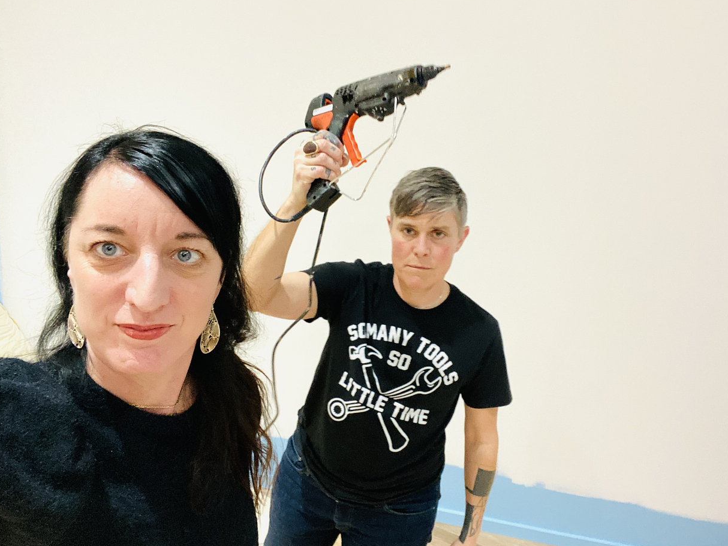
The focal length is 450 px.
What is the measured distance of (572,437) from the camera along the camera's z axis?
182 cm

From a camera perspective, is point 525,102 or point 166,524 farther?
point 525,102

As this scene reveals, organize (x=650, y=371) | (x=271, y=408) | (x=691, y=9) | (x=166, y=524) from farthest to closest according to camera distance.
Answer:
(x=271, y=408) > (x=650, y=371) > (x=691, y=9) > (x=166, y=524)

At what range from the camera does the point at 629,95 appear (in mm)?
1511

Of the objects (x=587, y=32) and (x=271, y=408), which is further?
(x=271, y=408)

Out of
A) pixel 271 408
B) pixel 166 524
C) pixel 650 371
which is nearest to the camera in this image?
pixel 166 524

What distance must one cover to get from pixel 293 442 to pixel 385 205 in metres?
0.97

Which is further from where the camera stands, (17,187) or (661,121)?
(17,187)

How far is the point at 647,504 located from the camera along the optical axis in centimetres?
181

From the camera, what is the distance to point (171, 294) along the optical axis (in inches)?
25.0

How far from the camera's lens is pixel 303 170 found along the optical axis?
36.4 inches

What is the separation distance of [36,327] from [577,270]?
2670mm

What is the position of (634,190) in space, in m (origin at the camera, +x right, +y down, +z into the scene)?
(0.95, -0.29, 1.56)

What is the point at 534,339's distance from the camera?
1.76m

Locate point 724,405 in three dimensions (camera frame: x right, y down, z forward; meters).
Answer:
(1.37, 0.50, 1.64)

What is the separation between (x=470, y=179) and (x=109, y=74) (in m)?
1.61

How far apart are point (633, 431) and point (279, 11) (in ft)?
7.07

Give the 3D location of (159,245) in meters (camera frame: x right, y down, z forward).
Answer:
(-0.27, -0.04, 0.63)

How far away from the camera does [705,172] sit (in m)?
1.50

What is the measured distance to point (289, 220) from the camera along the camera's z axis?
944 mm

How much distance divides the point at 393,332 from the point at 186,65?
1535 millimetres

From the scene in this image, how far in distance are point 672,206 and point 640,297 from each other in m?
0.34

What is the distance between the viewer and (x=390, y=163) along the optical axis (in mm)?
1768
